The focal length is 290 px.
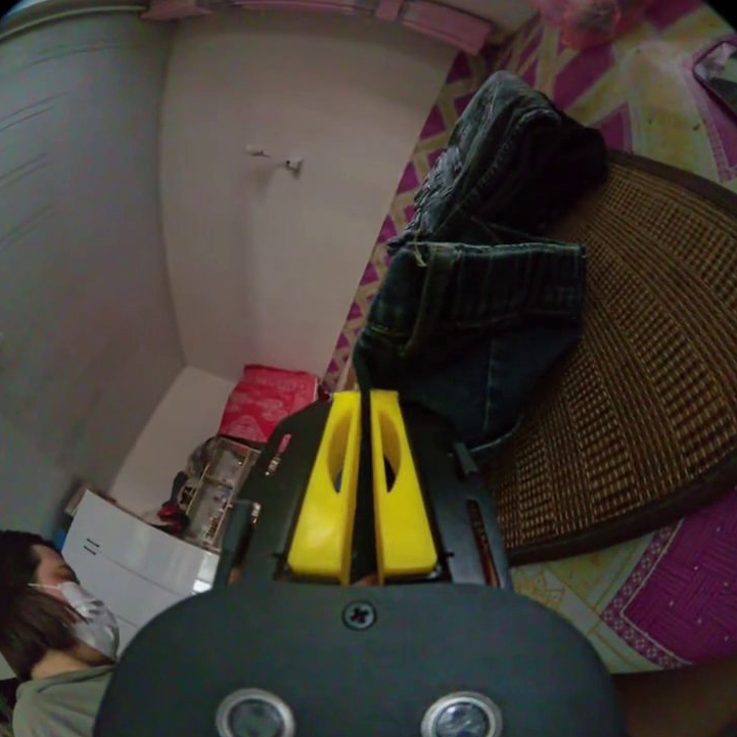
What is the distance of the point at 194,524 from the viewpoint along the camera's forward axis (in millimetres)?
2609

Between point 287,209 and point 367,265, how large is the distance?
0.848 metres

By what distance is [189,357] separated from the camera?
3710 millimetres

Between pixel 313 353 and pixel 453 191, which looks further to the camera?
pixel 313 353

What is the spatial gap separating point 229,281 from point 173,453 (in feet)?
7.035

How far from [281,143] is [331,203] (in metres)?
0.634

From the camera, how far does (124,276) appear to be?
2.171m

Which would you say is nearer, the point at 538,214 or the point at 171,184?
the point at 538,214

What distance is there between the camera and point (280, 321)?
3.144 metres

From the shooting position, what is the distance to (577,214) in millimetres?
272

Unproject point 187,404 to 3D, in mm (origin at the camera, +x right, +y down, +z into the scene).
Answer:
(-2412, 435, 3410)

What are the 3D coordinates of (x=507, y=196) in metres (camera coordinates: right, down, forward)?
(0.192, -0.242, 0.341)

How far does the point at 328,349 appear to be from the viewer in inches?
132.15

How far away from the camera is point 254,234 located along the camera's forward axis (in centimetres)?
241.7

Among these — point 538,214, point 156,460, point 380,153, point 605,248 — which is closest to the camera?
point 605,248

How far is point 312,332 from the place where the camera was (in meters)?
3.206

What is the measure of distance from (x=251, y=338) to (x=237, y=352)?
0.360 meters

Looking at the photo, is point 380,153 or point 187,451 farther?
point 187,451

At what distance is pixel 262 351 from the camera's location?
350.2 centimetres

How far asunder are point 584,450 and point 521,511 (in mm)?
89

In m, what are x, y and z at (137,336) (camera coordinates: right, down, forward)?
(-2.559, -0.403, 2.623)

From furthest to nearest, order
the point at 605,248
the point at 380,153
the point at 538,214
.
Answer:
the point at 380,153, the point at 538,214, the point at 605,248

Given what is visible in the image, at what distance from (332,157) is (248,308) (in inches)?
71.67
